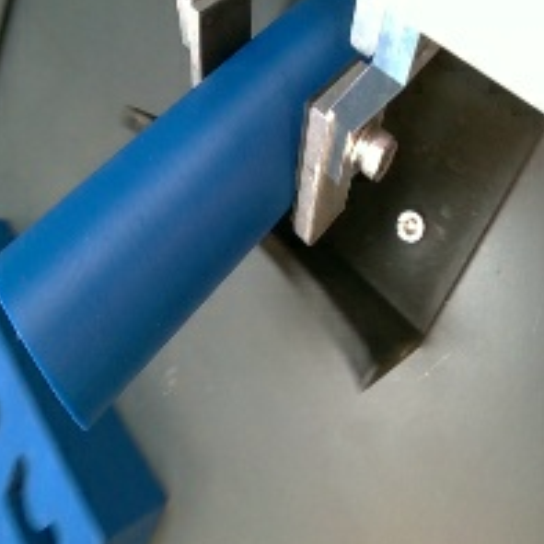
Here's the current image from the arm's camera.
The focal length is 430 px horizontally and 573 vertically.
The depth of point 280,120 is 13.1 centimetres.
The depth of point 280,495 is 21.9 centimetres.
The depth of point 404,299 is 18.3 centimetres.
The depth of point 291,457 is 21.7 centimetres.
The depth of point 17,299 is 9.6 centimetres.
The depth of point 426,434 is 18.6 centimetres.
